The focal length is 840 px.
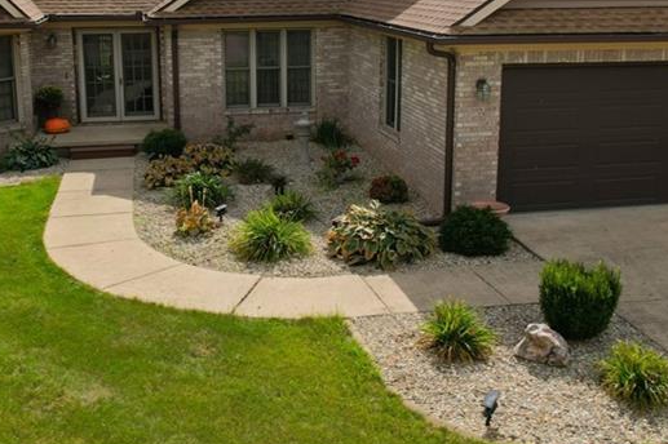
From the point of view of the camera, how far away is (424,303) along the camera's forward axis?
32.6 ft

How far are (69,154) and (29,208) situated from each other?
3815mm

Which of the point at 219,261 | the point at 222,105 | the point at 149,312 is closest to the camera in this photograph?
the point at 149,312

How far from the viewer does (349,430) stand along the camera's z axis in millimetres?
7248

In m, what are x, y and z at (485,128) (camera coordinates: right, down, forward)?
(2.27, -1.42, 12.68)

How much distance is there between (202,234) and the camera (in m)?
12.4

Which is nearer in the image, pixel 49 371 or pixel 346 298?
pixel 49 371

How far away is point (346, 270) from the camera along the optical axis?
1100 centimetres

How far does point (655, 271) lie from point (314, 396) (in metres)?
5.52

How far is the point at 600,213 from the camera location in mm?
13494

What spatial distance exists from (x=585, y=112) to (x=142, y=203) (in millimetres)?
7332

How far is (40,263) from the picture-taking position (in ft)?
36.1

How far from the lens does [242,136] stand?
59.1 feet

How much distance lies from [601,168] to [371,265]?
4.75 metres

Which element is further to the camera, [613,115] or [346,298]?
[613,115]

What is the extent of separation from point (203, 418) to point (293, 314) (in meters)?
2.40

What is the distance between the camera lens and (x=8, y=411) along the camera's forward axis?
24.5 ft

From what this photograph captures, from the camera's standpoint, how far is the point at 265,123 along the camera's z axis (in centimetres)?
1819

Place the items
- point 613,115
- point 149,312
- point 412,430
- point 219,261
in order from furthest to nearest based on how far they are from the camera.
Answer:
point 613,115
point 219,261
point 149,312
point 412,430

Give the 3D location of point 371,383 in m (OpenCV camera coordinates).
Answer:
(0.34, 1.50, 8.02)

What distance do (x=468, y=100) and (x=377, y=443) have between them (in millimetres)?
6743

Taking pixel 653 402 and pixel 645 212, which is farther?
pixel 645 212

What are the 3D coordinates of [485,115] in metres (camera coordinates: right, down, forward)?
(2.26, -1.61, 12.64)
